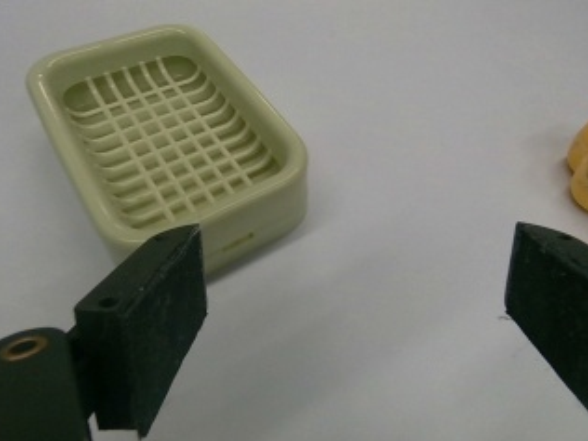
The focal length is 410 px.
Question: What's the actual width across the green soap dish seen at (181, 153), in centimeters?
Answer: 8.4 cm.

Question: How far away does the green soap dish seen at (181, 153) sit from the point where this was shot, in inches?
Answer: 7.0 in.

